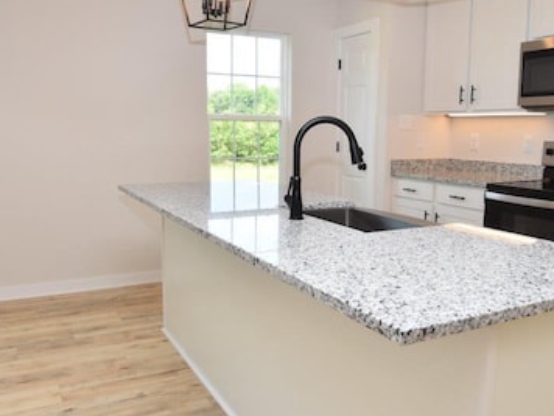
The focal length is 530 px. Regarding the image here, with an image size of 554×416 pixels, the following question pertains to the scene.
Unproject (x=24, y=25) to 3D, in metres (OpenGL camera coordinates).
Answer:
(-1.73, 1.25, -3.61)

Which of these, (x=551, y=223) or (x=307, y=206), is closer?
(x=307, y=206)

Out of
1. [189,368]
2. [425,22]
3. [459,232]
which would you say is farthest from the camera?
[425,22]

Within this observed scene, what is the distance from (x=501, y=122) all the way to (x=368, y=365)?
9.91 ft

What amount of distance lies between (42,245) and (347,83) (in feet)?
8.84

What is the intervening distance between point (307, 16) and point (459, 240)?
11.0 ft

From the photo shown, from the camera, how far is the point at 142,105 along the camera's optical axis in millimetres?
4006

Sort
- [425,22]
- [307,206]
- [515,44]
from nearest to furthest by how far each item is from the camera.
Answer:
[307,206]
[515,44]
[425,22]

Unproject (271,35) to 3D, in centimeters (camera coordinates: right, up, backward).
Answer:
(-4, 145, -435)

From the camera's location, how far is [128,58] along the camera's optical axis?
391cm

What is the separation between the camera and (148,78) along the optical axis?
3993 millimetres

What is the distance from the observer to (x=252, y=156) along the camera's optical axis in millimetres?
4447

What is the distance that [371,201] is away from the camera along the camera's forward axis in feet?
13.7

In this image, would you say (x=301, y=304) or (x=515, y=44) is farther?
(x=515, y=44)

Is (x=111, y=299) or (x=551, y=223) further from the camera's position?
(x=111, y=299)

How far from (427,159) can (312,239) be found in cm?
289

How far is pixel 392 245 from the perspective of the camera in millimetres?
1521

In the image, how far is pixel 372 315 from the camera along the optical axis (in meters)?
0.98

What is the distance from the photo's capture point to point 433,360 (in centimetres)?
122

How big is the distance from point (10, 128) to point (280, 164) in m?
2.07

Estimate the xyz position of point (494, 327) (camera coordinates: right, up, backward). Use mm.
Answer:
(446, -244, -1087)

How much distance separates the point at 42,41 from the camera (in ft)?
12.0
